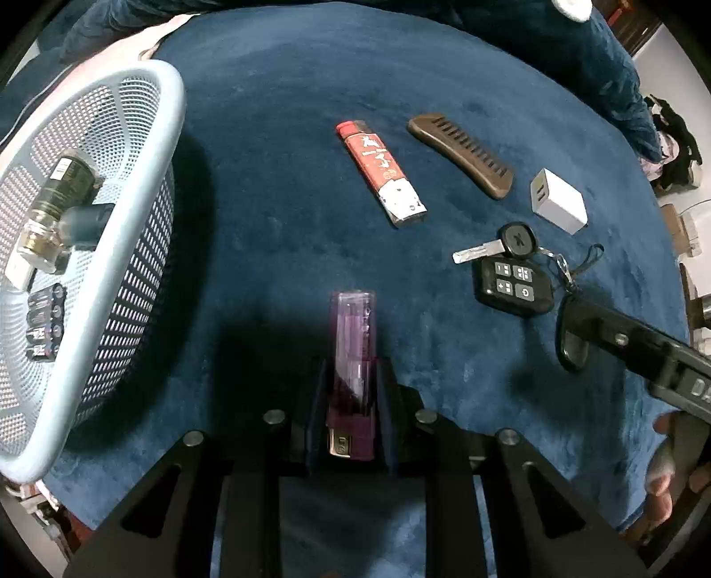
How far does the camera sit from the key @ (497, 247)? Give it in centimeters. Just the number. 15.6
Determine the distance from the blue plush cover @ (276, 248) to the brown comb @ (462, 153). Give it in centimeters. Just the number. 15.1
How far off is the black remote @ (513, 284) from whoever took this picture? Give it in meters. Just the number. 0.141
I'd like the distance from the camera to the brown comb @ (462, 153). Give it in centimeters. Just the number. 17.3
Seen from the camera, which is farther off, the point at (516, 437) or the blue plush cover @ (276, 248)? blue plush cover @ (276, 248)
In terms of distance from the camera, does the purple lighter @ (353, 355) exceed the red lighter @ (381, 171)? no
